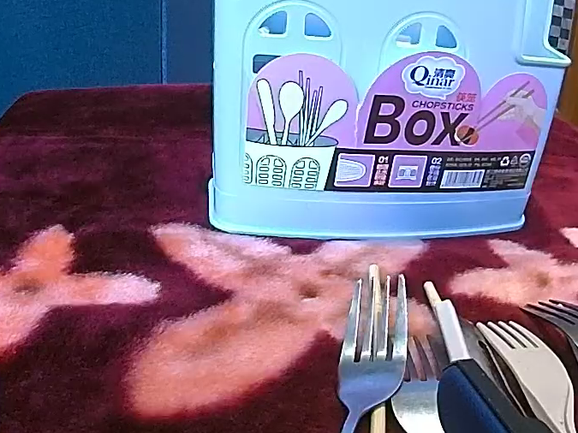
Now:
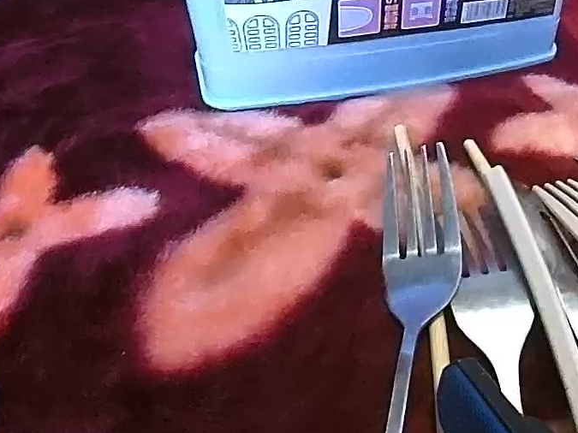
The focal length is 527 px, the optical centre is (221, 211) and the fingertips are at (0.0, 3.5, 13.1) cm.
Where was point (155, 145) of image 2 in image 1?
[163, 247]
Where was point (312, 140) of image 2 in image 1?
[297, 266]
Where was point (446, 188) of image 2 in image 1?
[401, 315]
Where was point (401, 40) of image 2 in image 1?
[386, 196]
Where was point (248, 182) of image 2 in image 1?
[238, 289]
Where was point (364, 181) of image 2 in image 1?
[335, 303]
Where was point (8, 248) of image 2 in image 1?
[22, 299]
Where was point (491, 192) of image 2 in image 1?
[440, 325]
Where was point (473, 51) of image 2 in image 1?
[448, 214]
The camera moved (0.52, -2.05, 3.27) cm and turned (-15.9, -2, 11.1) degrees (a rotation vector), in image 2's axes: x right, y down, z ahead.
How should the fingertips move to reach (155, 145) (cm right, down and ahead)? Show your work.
In image 1: (163, 247)
Lens distortion: small
Without the rotation = (163, 247) rotated by (15.9, 2, -11.1) degrees = (175, 109)
Parallax in y = 109 - 145 = -36 px
Pixels from centre = 109 - 211 = -102 px
Depth = (focal length * move down - pixels from centre * move ahead) / parallax = (527 * (-2.05) - (-102) * 3.27) / (-36) = (-1080.35 - (-333.54)) / (-36) = -746.81 / (-36) = 20.7 cm
Right of the camera = (x - centre x) * depth / focal length = (155 - 221) * 20.7 / 527 = -2.6 cm
Down from the camera = (y - centre y) * depth / focal length = (145 - 211) * 20.7 / 527 = -2.6 cm
Offset = (right, down, depth) - fingertips = (-2.6, -2.6, 20.7) - (0.0, 3.5, 13.1) = (-2.6, -6.1, 7.6) cm
Is that point where the fingertips would close? no
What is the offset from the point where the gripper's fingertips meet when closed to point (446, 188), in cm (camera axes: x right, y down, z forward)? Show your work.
In image 1: (401, 315)
Lens distortion: too large to triangulate
Depth: about 15.8 cm
Right of the camera: about 7.2 cm
Down from the camera: about -0.7 cm
Offset = (right, down, depth) - fingertips = (7.2, -0.7, 15.8) - (0.0, 3.5, 13.1) = (7.2, -4.2, 2.7) cm
Is that point where the fingertips would close? no
